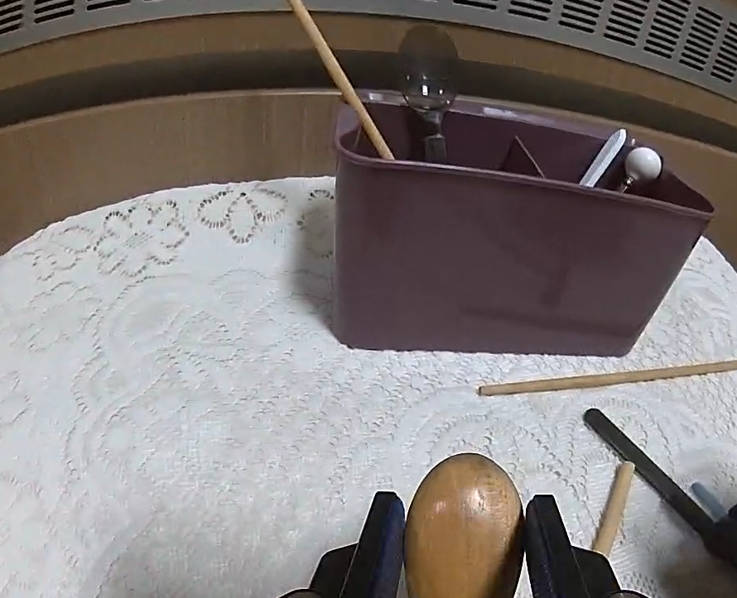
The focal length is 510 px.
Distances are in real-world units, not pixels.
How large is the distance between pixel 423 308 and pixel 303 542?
0.385 ft

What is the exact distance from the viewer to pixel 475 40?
0.292 m

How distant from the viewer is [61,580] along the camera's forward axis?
14.7 centimetres

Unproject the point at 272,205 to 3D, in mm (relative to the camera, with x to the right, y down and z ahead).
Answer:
(-62, -60, 319)

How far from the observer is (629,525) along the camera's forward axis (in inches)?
7.13

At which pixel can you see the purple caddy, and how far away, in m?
(502, 260), 0.218 m

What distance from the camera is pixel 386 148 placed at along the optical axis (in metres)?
0.241

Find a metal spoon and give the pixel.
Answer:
(429, 70)

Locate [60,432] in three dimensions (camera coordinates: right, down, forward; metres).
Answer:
(-0.144, 0.054, 0.198)

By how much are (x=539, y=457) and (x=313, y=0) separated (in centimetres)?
27.5

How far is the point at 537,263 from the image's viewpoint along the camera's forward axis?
220 mm

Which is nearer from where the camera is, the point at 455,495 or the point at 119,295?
the point at 455,495

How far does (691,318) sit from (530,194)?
196 mm

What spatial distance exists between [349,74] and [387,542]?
0.282 meters

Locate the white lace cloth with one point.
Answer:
(171, 434)

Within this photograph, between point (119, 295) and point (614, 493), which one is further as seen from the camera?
point (119, 295)

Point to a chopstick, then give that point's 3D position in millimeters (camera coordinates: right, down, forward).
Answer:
(333,63), at (-21, -116, 232)

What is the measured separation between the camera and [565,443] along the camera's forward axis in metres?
0.215

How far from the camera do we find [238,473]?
193 mm

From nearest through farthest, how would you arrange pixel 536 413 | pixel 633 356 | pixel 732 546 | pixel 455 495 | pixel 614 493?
pixel 455 495, pixel 732 546, pixel 614 493, pixel 536 413, pixel 633 356

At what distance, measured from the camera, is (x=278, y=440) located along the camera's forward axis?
20.6 centimetres
